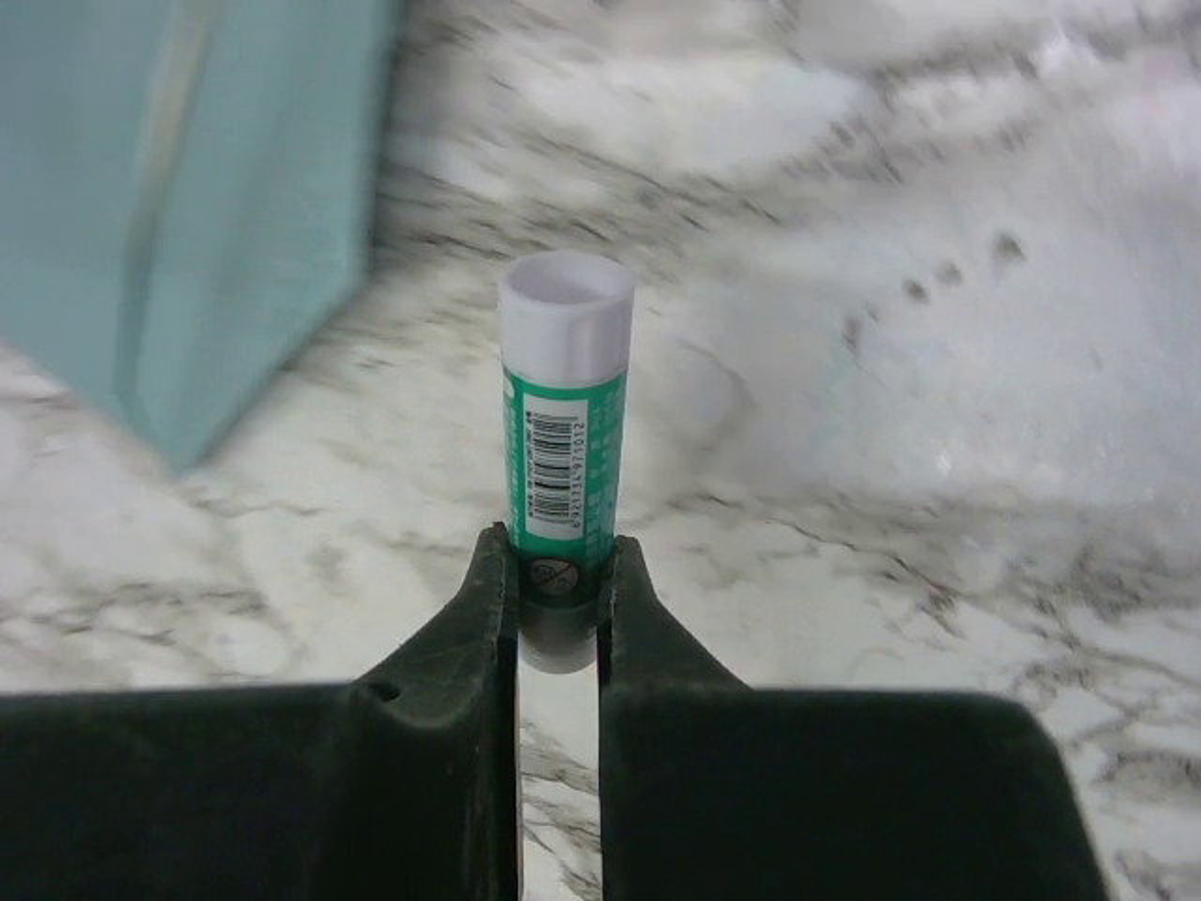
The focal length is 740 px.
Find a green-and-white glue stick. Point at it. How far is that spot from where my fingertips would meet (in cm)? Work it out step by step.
Where the fingertips would meet: at (577, 552), depth ≈ 14.9 cm
Green-and-white glue stick: at (565, 299), depth ≈ 10.0 cm
Forward = object depth - fingertip depth = 10.0 - 14.9 = -4.9 cm
Right of the fingertips ≈ 0.0 cm
Down from the fingertips ≈ -4.1 cm
Straight-line distance = √(forward² + right² + down²) = √((-4.9)² + 0.0² + (-4.1)²) = 6.4 cm
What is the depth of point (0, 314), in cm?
24.9
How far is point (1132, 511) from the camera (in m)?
0.167
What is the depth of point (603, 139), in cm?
17.2
